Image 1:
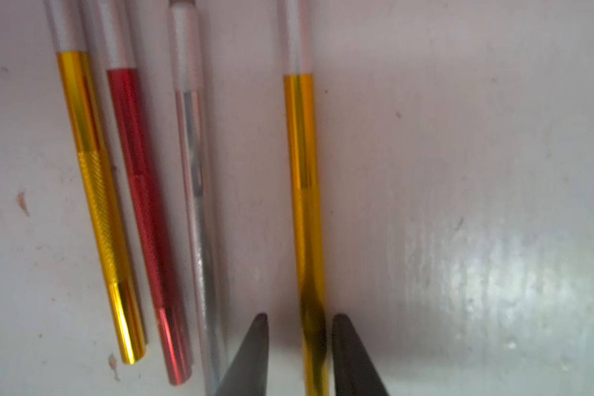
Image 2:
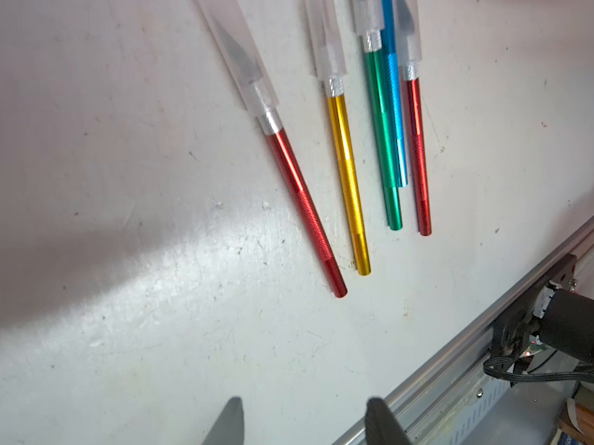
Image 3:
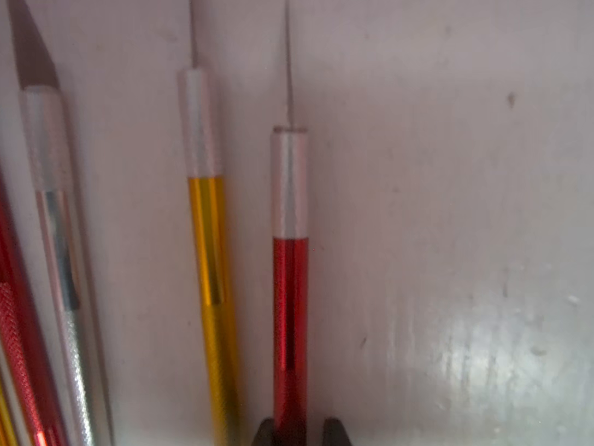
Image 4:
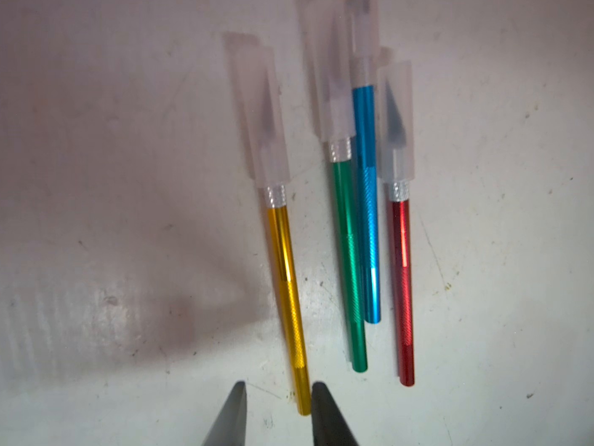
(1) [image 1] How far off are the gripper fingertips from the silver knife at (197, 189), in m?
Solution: 0.050
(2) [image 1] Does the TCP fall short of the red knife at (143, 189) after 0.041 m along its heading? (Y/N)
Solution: N
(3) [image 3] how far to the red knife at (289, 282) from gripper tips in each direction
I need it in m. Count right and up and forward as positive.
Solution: (-0.002, +0.043, +0.006)
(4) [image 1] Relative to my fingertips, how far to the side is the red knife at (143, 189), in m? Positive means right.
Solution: -0.046
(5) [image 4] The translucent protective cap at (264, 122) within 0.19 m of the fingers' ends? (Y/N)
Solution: Y
